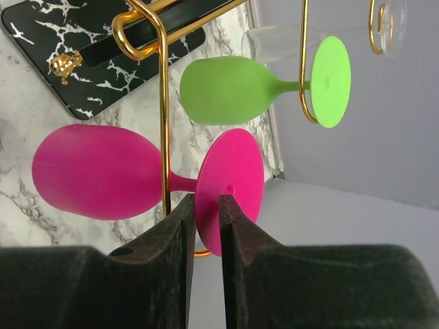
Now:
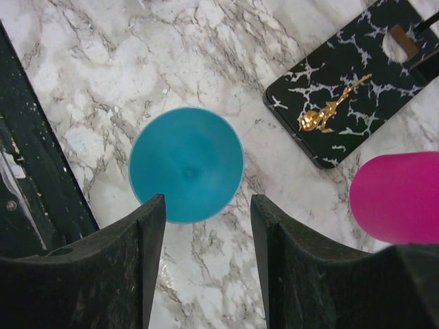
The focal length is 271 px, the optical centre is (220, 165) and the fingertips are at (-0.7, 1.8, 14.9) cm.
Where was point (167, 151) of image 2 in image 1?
out of view
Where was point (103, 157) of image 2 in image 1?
out of view
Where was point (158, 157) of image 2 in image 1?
out of view
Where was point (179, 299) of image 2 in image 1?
out of view
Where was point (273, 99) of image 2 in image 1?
[12, 28]
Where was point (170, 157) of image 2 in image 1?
out of view
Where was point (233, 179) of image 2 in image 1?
out of view
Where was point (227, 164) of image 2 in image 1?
out of view
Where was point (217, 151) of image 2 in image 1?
out of view
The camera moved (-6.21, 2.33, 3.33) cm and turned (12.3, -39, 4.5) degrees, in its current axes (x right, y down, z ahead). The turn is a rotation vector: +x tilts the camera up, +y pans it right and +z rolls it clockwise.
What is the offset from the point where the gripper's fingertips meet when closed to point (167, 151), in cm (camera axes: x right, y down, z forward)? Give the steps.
In image 1: out of view, so can't triangulate
Estimated depth ≈ 21.9 cm
Right of the camera = (x - centre x) · depth / focal length = (167 - 220) · 21.9 / 271 = -4.3 cm
Down from the camera = (y - centre y) · depth / focal length = (151 - 165) · 21.9 / 271 = -1.1 cm
From the fingertips = (right, down, depth) - fingertips = (-4.3, -1.1, 21.9) - (-0.7, 1.8, 14.9) = (-3.6, -2.9, 7.0) cm
Between the fingers? no
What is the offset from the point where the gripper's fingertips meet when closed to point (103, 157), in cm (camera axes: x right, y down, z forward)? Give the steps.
In image 1: out of view, so can't triangulate
Estimated depth ≈ 34.7 cm
Right of the camera = (x - centre x) · depth / focal length = (103 - 220) · 34.7 / 271 = -15.0 cm
Down from the camera = (y - centre y) · depth / focal length = (157 - 165) · 34.7 / 271 = -1.0 cm
From the fingertips = (right, down, depth) - fingertips = (-15.0, -1.0, 34.7) - (-0.7, 1.8, 14.9) = (-14.3, -2.8, 19.8) cm
Between the fingers? no
